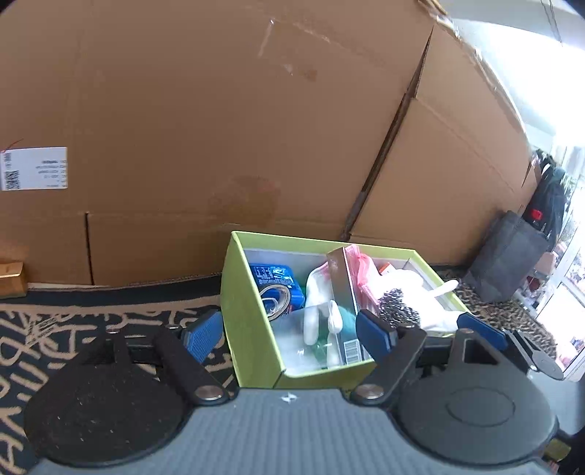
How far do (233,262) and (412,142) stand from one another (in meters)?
0.291

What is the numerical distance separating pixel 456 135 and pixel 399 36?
209mm

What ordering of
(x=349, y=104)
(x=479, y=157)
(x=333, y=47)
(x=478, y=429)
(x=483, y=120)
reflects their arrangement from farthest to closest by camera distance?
(x=479, y=157) > (x=483, y=120) > (x=349, y=104) > (x=333, y=47) > (x=478, y=429)

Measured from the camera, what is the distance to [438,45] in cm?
25.3

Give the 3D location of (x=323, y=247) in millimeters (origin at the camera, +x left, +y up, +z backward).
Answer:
(-39, 0, -312)

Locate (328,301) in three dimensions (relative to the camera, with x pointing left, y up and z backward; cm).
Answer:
(-3.8, -5.4, -26.9)

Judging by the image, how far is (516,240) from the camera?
521mm

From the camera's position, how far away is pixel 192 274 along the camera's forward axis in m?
0.311

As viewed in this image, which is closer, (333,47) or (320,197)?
(333,47)

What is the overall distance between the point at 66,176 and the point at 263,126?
195 mm

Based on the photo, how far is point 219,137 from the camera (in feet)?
0.761

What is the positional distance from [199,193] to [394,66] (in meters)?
0.273

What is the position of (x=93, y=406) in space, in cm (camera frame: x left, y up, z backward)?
(4.8, -3.9, -4.5)

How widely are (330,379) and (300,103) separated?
0.249 m

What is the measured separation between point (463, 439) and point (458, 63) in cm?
45.9

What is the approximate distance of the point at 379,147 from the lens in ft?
1.077

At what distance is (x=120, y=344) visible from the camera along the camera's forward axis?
0.258ft

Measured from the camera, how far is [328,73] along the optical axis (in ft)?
0.773

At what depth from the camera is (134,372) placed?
62 millimetres

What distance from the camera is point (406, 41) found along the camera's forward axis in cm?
23.8

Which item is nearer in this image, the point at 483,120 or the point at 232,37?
the point at 232,37

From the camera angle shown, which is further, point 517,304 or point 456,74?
point 517,304

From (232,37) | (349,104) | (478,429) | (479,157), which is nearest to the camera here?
(478,429)
